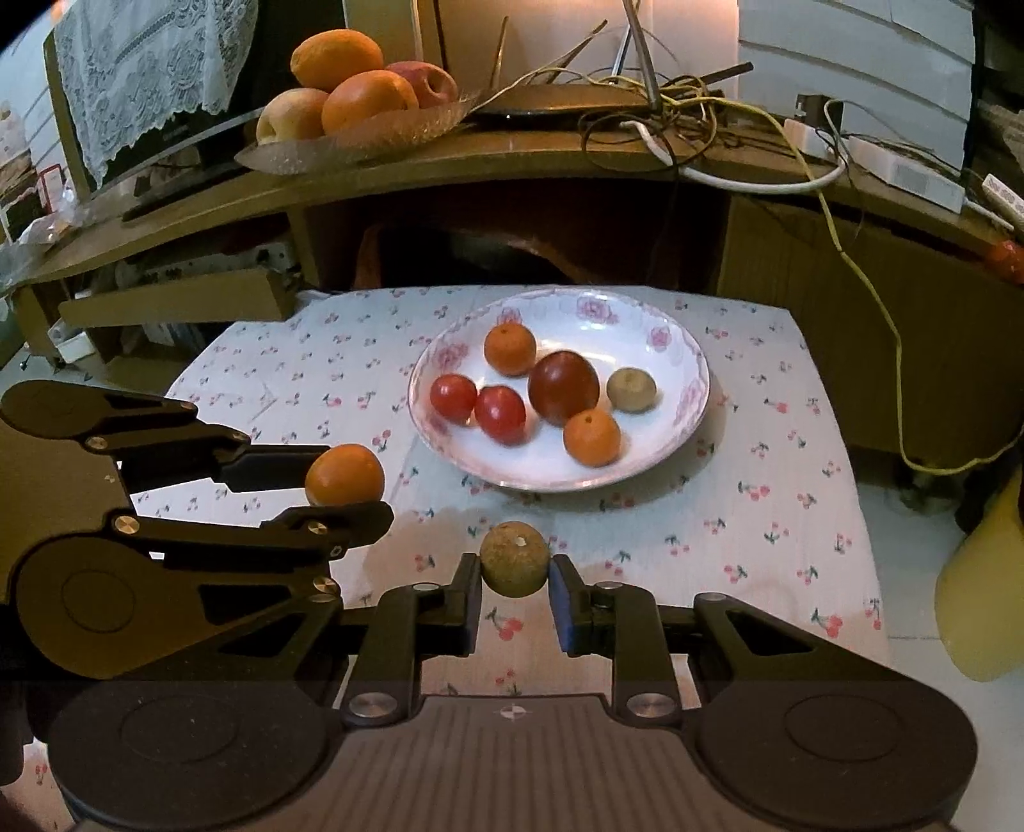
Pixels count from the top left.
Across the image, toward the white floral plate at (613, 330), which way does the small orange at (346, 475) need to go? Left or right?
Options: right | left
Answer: right
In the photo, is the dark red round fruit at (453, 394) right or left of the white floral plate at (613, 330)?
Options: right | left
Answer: left
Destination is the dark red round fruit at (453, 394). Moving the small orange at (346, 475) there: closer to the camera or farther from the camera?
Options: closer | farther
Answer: farther
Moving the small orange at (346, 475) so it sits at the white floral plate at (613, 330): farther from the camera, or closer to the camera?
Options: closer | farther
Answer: farther
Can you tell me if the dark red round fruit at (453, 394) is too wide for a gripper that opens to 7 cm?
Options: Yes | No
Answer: No
